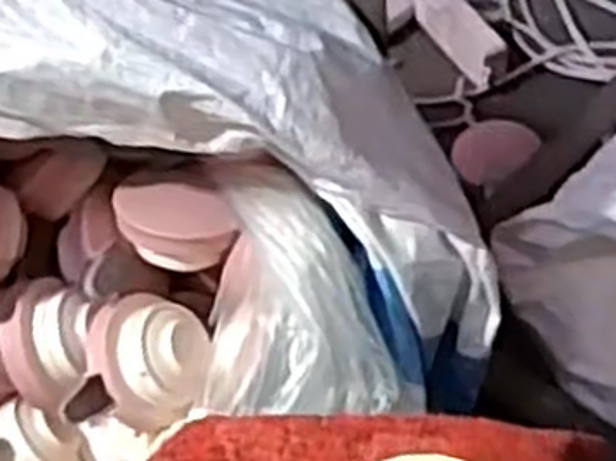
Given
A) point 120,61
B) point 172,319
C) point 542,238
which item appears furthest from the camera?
point 542,238

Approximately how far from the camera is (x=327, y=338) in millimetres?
732

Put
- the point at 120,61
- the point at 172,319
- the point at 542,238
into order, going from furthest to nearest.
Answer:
the point at 542,238, the point at 172,319, the point at 120,61

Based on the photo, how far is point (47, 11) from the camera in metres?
0.685

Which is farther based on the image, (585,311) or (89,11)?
(585,311)

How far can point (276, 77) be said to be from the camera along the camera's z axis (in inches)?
26.96

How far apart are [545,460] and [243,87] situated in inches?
10.07

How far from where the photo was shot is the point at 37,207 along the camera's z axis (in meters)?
0.817

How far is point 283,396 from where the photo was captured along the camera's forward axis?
71.4 centimetres

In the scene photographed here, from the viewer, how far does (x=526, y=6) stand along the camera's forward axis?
136.8 cm

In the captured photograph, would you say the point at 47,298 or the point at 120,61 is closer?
the point at 120,61

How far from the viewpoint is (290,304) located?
0.734m

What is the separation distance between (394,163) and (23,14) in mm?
220

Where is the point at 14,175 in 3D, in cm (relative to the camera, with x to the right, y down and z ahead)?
(-19.1, -3.5, 82.3)

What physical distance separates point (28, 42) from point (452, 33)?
698mm

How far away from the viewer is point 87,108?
0.693 m

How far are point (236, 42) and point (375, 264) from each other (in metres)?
0.163

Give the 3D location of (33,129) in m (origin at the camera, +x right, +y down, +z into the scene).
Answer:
(-0.157, -0.058, 0.728)

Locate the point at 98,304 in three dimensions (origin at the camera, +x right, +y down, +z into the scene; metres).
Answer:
(-0.128, 0.045, 0.766)

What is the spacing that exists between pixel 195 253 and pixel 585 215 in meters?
0.282

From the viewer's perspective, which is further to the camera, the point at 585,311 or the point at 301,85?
the point at 585,311

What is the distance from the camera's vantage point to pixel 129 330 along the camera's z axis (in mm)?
752

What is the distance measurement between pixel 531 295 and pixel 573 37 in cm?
46.7
